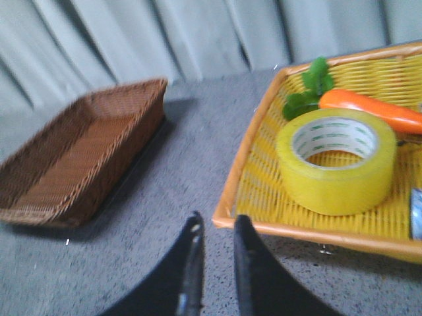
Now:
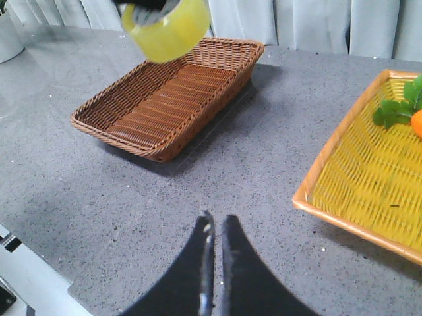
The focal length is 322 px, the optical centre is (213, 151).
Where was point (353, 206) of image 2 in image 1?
[287, 209]
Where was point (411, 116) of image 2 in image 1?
[317, 103]
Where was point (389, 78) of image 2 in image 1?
[287, 76]
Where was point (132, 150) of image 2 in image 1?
[30, 220]
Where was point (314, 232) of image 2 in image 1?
hidden
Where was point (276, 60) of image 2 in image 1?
[186, 93]
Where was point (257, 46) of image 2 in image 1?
[160, 80]
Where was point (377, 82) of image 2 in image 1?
[276, 82]
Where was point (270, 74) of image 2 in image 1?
[183, 106]
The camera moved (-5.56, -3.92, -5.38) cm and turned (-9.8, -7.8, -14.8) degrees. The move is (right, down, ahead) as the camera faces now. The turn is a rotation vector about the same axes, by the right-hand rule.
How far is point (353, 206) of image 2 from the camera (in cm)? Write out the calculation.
Match in image 1: (287, 209)
Lens distortion: small
Without the rotation = (287, 209) rotated by (9.8, 7.8, 14.8) degrees = (322, 178)
Disparity in x = 322 - 353 = -31 px
Pixels from centre = 322 - 213 = 109 px
Depth = (focal length · move right - pixels from centre · move ahead) / disparity = (322 · (-5.56) - 109 · (-5.38)) / (-31) = (-1790.32 - (-586.42)) / (-31) = -1203.9 / (-31) = 38.8 cm
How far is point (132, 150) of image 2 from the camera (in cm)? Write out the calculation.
Match in image 1: (30, 220)
Lens distortion: small
Without the rotation = (30, 220) rotated by (9.8, 7.8, 14.8) degrees = (82, 122)
Disparity in x = 82 - 132 = -50 px
Pixels from centre = 82 - 213 = -131 px
Depth = (focal length · move right - pixels from centre · move ahead) / disparity = (322 · (-5.56) - (-131) · (-5.38)) / (-50) = (-1790.32 - 704.78) / (-50) = -2495.1 / (-50) = 49.9 cm
